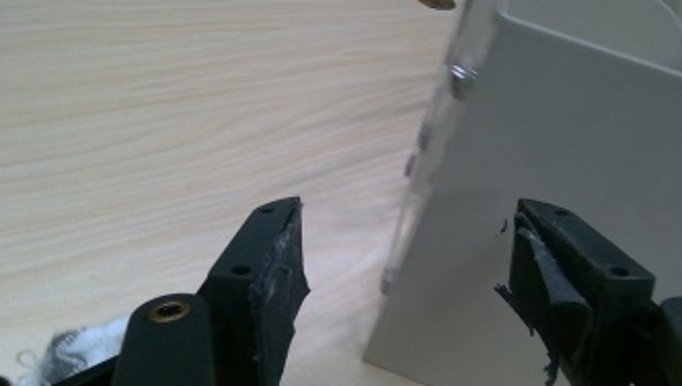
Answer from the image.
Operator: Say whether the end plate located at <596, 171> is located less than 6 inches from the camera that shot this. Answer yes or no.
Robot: yes
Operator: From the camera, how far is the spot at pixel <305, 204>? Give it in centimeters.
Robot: 27.8 centimeters
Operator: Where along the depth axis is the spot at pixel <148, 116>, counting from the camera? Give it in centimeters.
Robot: 31.3 centimeters
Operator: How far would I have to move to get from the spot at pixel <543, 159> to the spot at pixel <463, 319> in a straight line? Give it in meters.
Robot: 0.084 meters
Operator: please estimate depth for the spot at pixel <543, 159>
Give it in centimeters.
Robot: 12.8 centimeters
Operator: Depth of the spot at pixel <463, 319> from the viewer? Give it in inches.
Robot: 7.2 inches
